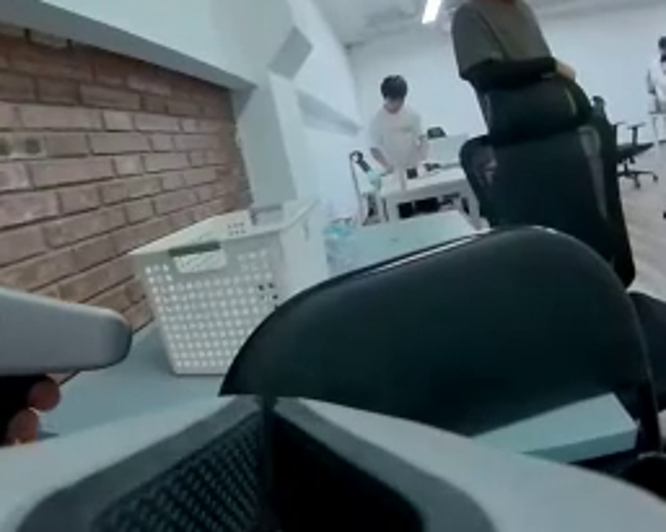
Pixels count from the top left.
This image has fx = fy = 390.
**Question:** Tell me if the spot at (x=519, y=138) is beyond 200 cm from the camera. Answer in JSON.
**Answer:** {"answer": false}

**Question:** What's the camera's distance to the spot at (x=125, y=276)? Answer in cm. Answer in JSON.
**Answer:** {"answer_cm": 79.8}

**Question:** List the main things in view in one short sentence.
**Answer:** There is a white plastic basket, a brick wall, black office chairs, tables and some people.

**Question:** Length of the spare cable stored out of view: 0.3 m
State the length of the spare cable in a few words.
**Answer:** 0.3 m

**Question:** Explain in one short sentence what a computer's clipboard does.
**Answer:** It temporarily stores copied or cut data so that it can be pasted elsewhere.

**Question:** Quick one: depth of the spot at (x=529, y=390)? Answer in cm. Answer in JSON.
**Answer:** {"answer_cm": 36.9}

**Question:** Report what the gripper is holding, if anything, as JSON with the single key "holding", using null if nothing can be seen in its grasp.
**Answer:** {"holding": null}

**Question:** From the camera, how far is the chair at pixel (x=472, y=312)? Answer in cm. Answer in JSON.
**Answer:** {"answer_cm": 35.7}

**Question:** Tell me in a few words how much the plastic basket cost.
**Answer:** Can't tell from the photo.

